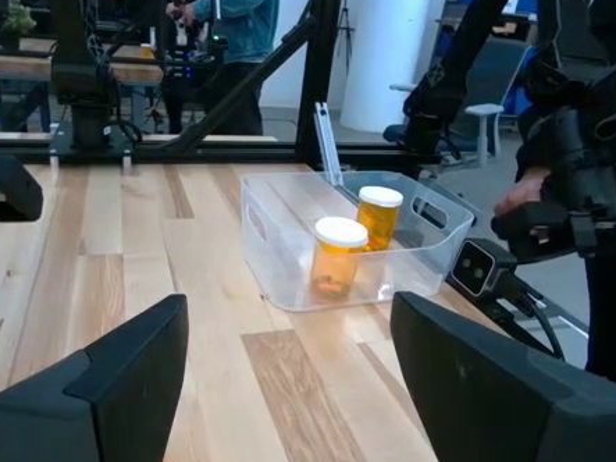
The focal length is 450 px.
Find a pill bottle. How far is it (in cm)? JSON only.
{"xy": [341, 235], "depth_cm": 38.5}
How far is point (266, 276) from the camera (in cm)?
42.8
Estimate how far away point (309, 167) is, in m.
0.80
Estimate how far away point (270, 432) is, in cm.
28.5
